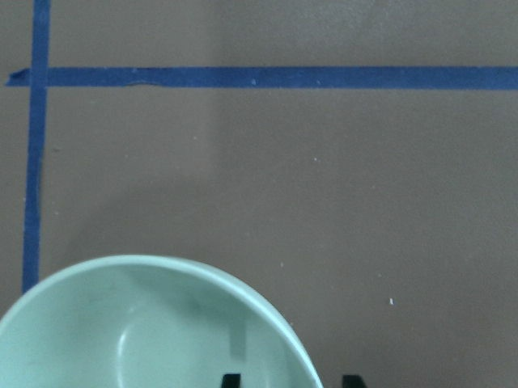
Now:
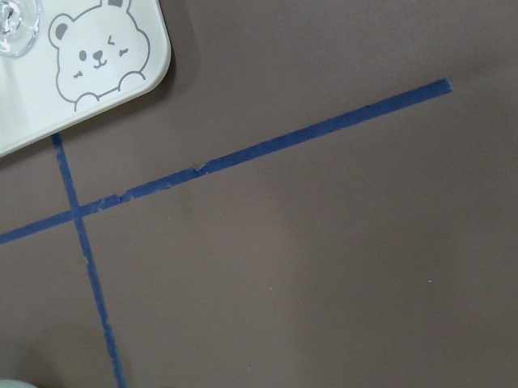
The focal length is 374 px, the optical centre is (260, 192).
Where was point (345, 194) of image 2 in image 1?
out of view
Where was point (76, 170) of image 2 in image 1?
out of view
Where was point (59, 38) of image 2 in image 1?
out of view
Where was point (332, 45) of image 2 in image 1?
out of view
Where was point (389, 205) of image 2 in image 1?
out of view
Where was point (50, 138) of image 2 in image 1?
out of view
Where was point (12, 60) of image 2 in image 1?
out of view
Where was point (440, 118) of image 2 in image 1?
out of view
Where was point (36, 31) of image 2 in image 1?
out of view
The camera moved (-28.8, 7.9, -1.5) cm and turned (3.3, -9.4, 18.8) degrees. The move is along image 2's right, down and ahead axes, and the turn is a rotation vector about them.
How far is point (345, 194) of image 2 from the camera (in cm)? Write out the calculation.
Match in image 1: out of view, so can't triangulate
Estimated depth ≈ 27.3 cm
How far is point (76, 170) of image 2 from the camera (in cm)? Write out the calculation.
Match in image 1: out of view, so can't triangulate
Estimated depth ≈ 34.5 cm
